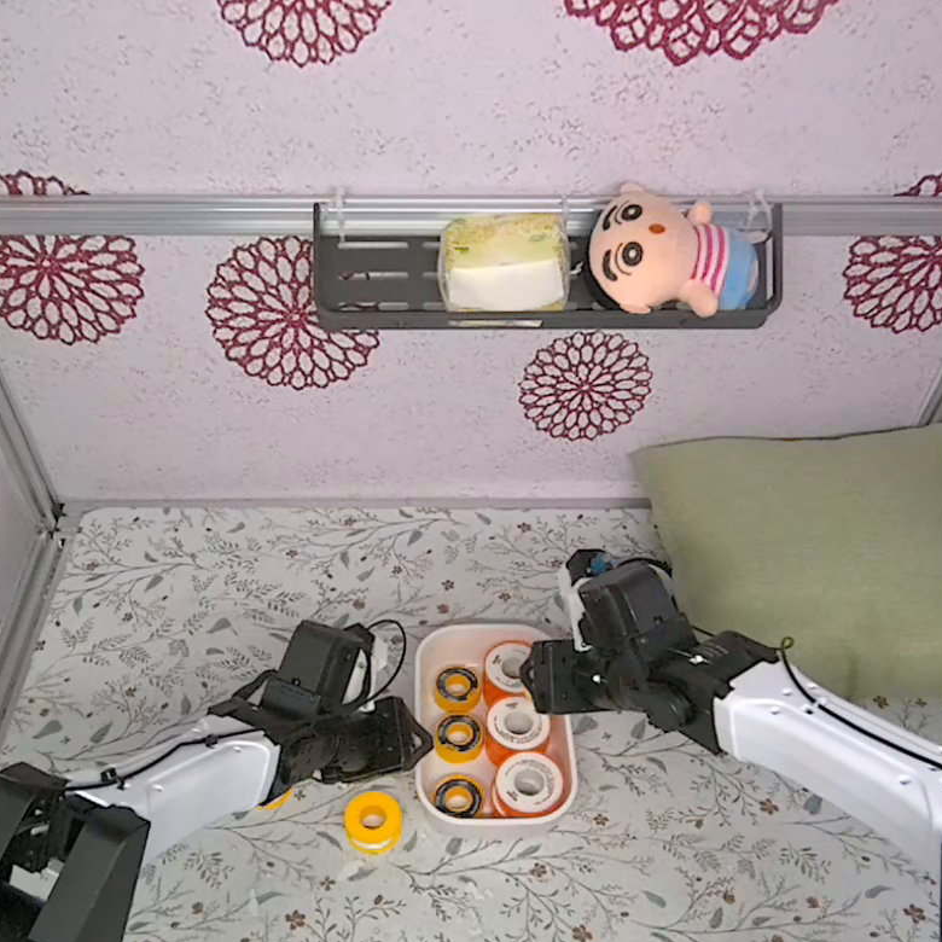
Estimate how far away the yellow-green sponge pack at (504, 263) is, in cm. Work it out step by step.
Edges: (440, 263), (567, 263)
Real size ≈ 12.9 cm
Size in the image = 567 − 440 = 127 px
Focal length ≈ 900 px
Distance = focal length × real size / size in the image = 900 × 12.9 / 127 = 91.4 cm
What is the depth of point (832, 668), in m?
0.966
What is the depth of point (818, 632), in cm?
96.3
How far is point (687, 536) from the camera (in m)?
1.078
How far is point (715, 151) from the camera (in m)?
0.925
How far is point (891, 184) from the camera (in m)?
0.954
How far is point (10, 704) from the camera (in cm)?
106.2
